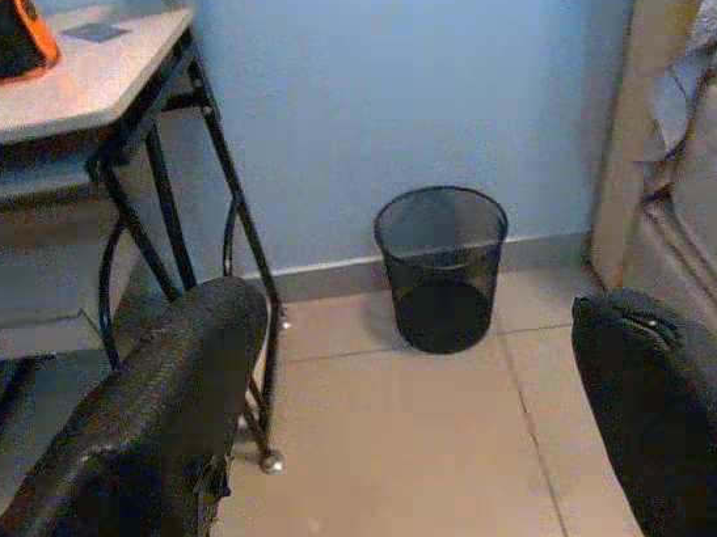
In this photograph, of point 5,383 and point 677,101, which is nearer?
point 677,101

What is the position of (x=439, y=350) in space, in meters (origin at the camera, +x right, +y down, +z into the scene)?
(0.164, 0.165, 1.071)

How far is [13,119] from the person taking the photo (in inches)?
20.55

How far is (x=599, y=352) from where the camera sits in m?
0.09

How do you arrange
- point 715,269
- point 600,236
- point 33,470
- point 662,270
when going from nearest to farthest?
point 33,470, point 715,269, point 662,270, point 600,236

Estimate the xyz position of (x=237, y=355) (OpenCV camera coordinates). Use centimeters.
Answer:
(-1.9, 1.4, 8.8)

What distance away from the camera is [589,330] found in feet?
0.30

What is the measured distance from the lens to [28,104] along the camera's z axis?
54.8 cm

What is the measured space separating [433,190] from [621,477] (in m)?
1.01

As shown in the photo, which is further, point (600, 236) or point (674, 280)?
point (600, 236)

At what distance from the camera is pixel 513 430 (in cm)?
94.0

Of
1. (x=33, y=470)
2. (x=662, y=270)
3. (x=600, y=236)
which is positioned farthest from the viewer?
(x=600, y=236)

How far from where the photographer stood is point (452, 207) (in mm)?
1096

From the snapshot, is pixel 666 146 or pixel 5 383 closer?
pixel 666 146

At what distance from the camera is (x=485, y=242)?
1.12m

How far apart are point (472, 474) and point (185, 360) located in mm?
914

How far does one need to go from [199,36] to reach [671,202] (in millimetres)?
816

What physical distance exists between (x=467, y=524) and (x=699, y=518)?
87.3cm

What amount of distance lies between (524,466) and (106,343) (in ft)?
2.37

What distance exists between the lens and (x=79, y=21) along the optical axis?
30.53 inches

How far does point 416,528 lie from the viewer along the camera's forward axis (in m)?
0.85

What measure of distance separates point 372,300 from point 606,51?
667 mm

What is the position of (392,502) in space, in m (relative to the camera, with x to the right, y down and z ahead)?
(0.057, 0.386, 0.883)
